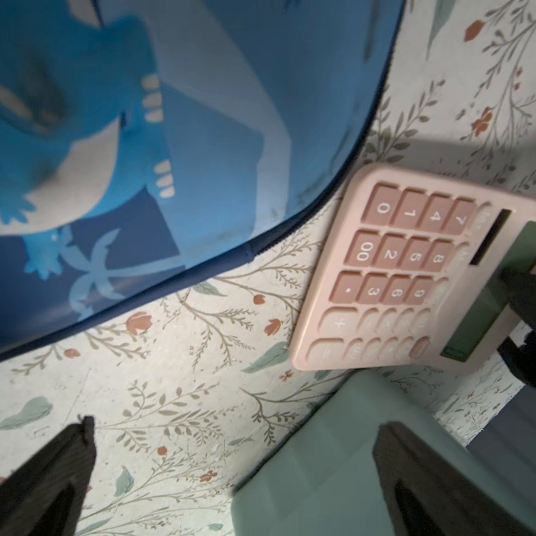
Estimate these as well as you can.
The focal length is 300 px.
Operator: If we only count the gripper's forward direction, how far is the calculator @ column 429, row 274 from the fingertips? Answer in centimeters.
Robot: 8.3
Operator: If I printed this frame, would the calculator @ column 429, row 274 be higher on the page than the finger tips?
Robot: yes
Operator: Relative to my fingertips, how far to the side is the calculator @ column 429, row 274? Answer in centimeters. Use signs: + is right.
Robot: +10.9
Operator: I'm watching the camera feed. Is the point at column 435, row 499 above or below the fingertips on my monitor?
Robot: below
